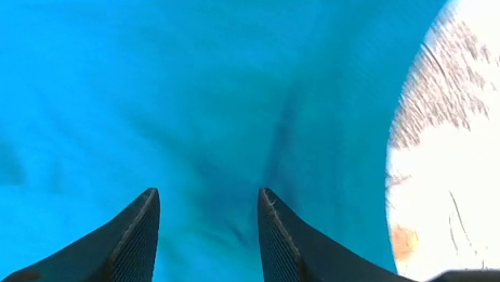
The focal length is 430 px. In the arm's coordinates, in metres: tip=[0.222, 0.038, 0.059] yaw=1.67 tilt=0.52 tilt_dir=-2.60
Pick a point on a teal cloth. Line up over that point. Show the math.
Teal cloth: at (84, 42)
Spot straight below the gripper: (233, 145)
Gap right in the picture ≈ -0.067 m
Gap up in the picture ≈ 0.044 m
Picture right, in the arm's axes = (cos(yaw), sin(yaw)) = (cos(1.67), sin(1.67)) = (-0.099, 0.995)
Picture up, in the arm's axes = (-sin(yaw), cos(yaw)) = (-0.995, -0.099)
Move = gap right × picture right + gap up × picture up = -0.067 × (-0.099, 0.995) + 0.044 × (-0.995, -0.099) = (-0.037, -0.071) m
Target = tip + move = (0.222, 0.038) + (-0.037, -0.071) = (0.185, -0.033) m
Distance to move = √((-0.037)² + (-0.071)²) = 0.080 m
Lined up already (within 0.02 m)? 0.080 ≥ 0.02, so no
